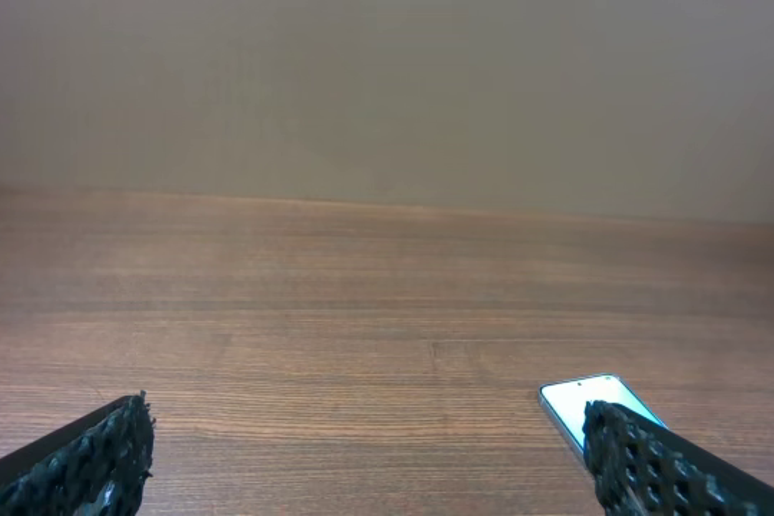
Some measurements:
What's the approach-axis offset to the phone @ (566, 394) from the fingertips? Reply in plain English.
In the pointing direction, the distance still to close between the jaws and the phone @ (566, 394) is 0.187 m.
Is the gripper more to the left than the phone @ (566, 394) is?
yes
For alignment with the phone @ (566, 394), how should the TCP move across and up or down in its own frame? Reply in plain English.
To line the gripper up with the phone @ (566, 394) in its own frame, it should move 0.137 m right and 0.162 m down.
